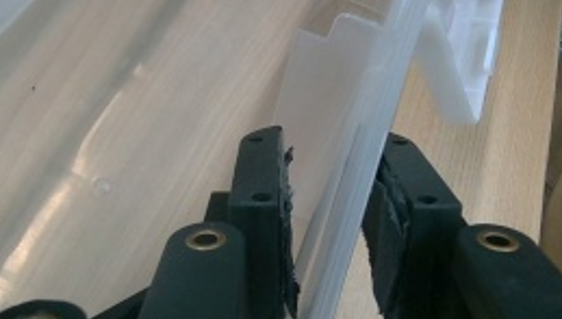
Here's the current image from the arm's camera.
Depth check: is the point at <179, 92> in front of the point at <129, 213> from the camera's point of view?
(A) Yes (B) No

(B)

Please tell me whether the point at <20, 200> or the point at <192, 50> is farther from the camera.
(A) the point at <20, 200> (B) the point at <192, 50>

(B)

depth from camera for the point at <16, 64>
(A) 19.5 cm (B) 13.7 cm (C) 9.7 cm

(A)

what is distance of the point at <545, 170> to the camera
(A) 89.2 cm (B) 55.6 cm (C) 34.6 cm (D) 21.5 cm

(D)

